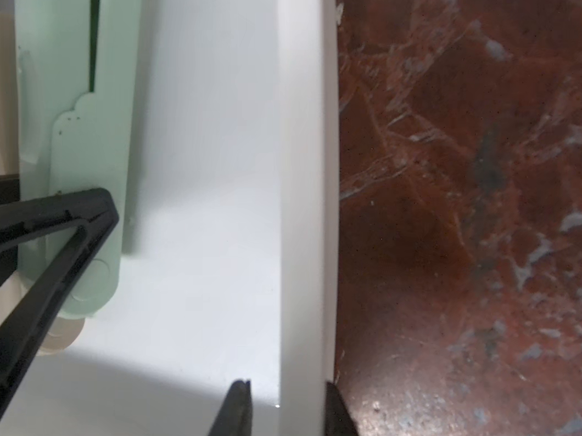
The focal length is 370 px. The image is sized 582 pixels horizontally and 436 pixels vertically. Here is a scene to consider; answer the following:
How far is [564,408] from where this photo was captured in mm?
122

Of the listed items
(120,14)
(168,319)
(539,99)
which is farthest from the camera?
(168,319)

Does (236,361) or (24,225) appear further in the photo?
(236,361)

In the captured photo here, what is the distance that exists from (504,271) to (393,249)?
1.35 inches

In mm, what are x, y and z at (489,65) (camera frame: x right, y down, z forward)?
(62, -45, 115)

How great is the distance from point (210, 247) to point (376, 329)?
0.073 m

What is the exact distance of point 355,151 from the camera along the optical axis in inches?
5.25

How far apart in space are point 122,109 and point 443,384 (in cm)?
15.6

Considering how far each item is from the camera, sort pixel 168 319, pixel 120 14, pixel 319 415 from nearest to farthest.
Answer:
pixel 319 415 < pixel 120 14 < pixel 168 319

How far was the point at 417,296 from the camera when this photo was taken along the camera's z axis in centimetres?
13.3

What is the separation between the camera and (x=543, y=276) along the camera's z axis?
119mm

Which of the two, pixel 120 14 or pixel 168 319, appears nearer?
pixel 120 14

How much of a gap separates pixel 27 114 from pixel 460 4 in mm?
155

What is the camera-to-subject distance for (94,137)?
14.4 centimetres

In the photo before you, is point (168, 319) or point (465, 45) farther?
point (168, 319)

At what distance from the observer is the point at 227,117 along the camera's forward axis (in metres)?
0.149

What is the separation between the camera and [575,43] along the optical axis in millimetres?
106

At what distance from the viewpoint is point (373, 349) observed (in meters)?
0.142

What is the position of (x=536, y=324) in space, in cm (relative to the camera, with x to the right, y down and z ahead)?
(7.7, 3.0, 12.1)

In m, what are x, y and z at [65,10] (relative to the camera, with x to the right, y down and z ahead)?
(-0.083, -0.072, 0.128)

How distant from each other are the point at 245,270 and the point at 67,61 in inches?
3.99

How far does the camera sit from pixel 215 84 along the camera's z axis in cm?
14.8

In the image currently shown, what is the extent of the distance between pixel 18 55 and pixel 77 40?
0.067 feet
